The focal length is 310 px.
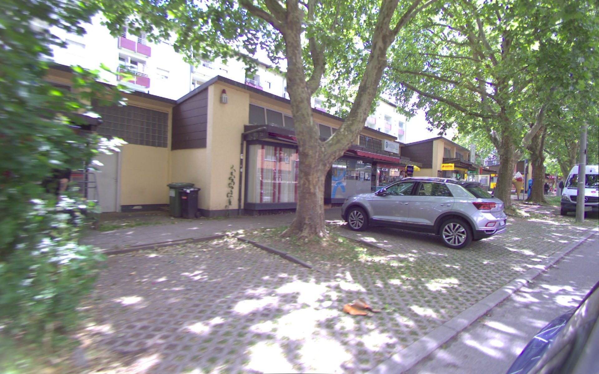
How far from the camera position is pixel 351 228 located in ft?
29.8

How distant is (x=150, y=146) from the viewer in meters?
11.0

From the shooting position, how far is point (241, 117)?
411 inches

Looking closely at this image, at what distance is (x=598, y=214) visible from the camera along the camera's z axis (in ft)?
51.2

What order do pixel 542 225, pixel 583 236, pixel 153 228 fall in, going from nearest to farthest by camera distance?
pixel 153 228 → pixel 583 236 → pixel 542 225

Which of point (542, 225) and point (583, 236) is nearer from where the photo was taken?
point (583, 236)

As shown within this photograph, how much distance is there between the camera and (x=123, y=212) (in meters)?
10.1

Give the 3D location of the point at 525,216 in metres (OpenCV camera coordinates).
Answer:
(9.91, 1.37, 13.34)

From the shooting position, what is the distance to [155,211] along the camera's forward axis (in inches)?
421

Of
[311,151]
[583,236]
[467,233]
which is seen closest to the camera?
[311,151]

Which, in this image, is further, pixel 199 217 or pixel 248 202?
pixel 248 202

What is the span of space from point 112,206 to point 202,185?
310cm

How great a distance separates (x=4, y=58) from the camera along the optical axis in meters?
2.42

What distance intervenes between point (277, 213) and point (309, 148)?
5.34 metres

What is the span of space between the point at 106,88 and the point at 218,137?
5.82 metres

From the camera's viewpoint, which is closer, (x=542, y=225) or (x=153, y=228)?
(x=153, y=228)

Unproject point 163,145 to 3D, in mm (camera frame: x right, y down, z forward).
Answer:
(-4806, -1345, 11317)

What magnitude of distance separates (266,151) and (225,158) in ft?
4.89

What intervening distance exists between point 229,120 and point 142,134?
3222 millimetres

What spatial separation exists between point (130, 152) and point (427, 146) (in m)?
18.3

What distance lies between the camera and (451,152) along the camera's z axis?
78.9 feet

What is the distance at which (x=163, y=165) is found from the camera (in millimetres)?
11314

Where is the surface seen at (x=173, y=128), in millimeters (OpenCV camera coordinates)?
(-4384, -1889, 11156)
